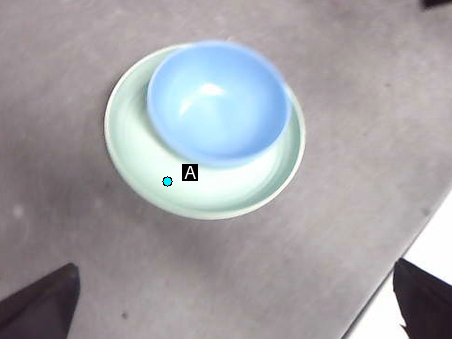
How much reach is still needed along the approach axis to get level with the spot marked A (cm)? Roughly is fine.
28
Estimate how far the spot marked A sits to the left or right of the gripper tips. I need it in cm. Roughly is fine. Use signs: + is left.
7
